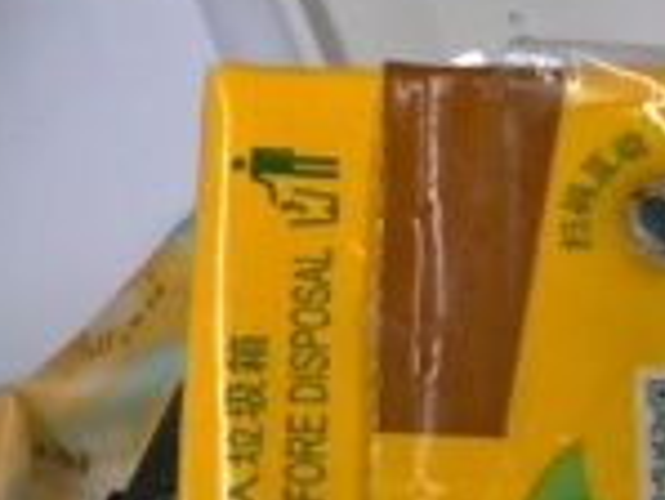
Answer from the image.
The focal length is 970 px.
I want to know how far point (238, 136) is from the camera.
About 7.5 centimetres.
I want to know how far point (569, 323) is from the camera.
About 6.9 centimetres.
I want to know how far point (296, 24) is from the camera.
About 28.4 centimetres.
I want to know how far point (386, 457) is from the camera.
About 6.9 centimetres.
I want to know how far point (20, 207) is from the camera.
About 27.5 centimetres.
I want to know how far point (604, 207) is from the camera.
About 7.1 centimetres.
